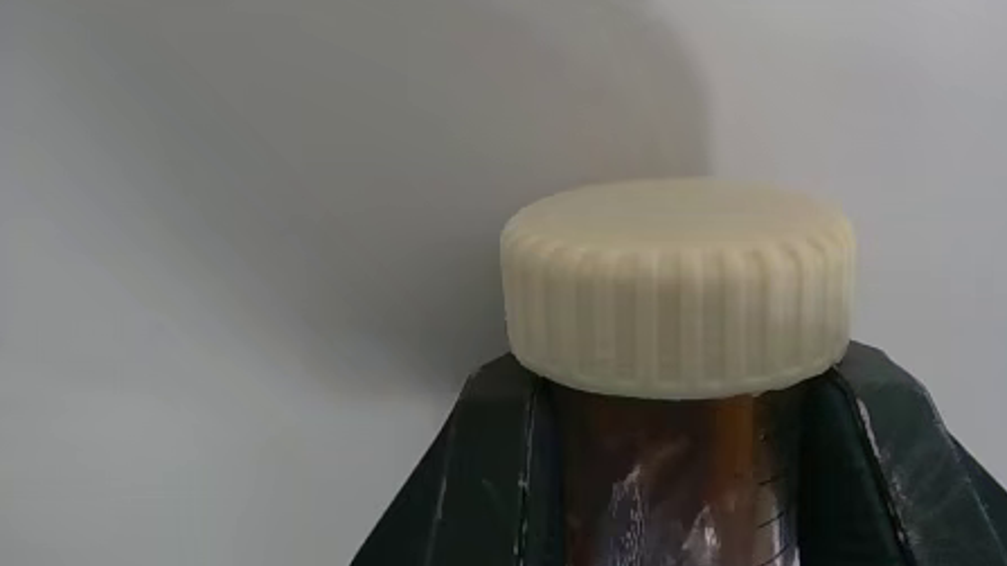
[INFO] the cream cap grasp width: 3.2 cm
[INFO] measured depth of the cream cap: 7.1 cm
